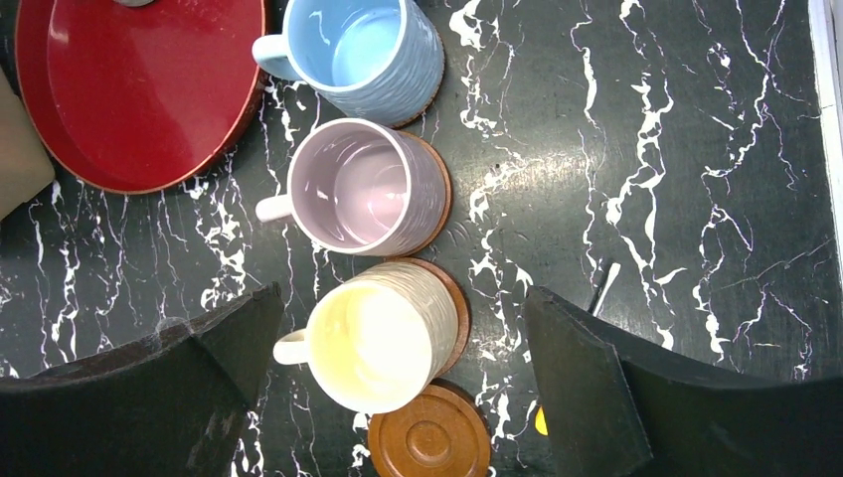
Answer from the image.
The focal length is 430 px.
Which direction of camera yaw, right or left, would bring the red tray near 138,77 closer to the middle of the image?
Left
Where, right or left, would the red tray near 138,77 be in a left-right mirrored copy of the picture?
Right
